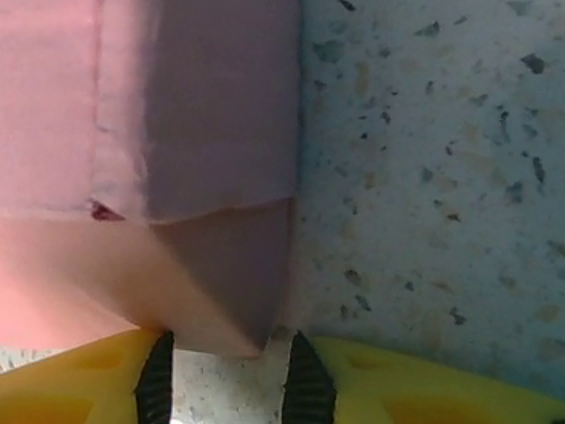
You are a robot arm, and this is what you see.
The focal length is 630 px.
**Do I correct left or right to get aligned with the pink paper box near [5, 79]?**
It's left for the pink paper box.

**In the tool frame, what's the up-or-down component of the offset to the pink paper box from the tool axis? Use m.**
0.04 metres up in the tool frame.

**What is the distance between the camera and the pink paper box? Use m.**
That's 0.07 metres.

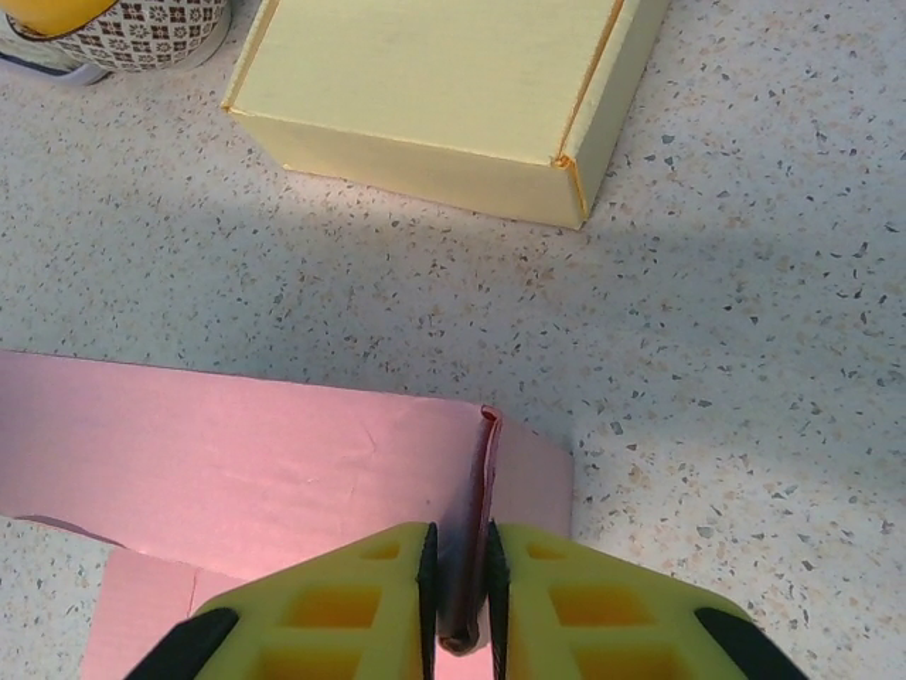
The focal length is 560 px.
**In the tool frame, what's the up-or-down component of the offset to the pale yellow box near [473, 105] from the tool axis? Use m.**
0.06 metres up in the tool frame.

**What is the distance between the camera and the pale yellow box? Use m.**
That's 0.18 metres.

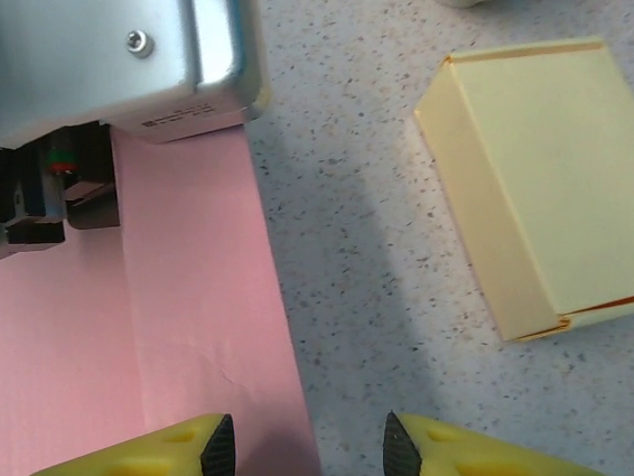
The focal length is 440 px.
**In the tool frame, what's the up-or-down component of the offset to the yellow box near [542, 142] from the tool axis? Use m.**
0.03 metres up in the tool frame.

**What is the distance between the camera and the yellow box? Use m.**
That's 0.22 metres.

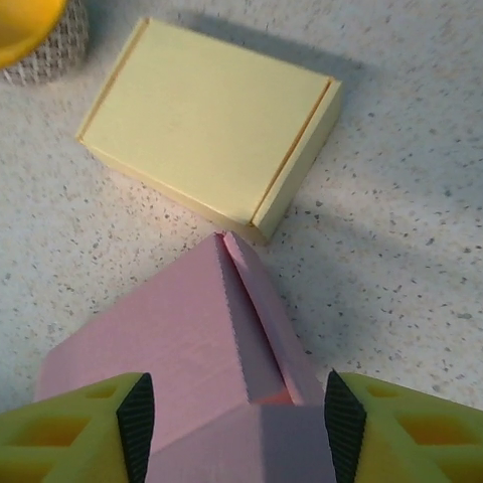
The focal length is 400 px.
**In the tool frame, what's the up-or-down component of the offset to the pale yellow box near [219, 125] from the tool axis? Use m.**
0.03 metres up in the tool frame.

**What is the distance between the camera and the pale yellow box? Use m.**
That's 0.25 metres.

